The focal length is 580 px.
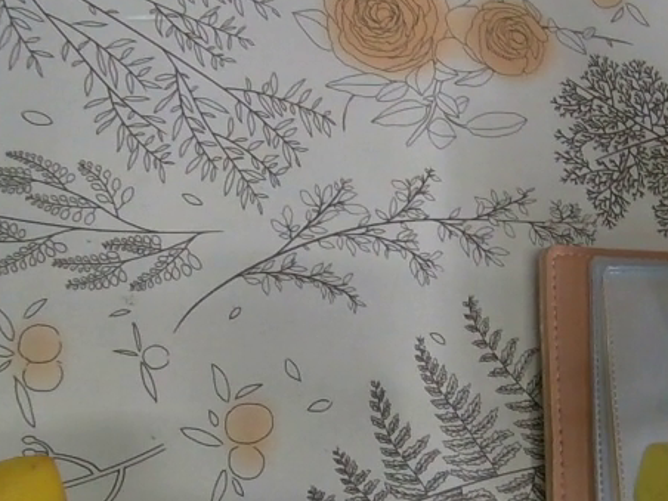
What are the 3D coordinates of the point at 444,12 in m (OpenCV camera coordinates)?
(0.035, -0.077, 0.187)

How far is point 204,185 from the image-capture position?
0.536ft

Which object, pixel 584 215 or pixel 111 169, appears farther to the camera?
pixel 584 215

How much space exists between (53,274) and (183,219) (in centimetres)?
3.7

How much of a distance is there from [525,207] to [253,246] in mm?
85

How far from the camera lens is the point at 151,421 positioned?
0.490 ft

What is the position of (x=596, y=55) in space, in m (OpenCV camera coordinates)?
(0.088, -0.066, 0.194)

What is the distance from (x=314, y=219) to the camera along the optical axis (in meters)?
0.167

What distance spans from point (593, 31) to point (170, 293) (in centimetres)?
16.2

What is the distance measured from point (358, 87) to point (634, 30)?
10.2cm

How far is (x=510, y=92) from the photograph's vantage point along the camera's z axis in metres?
0.185

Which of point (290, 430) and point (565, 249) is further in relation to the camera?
point (565, 249)

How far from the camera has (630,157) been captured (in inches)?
7.43

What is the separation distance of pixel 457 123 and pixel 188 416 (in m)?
0.117

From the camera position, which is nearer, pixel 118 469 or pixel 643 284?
pixel 118 469

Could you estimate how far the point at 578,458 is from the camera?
0.163 m

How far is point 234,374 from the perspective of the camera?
155mm

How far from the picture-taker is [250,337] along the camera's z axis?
0.158 meters

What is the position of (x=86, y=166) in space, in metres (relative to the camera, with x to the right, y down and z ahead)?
(-0.068, -0.023, 0.159)

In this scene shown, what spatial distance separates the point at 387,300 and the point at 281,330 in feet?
0.104

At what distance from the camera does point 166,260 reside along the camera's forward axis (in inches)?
6.21
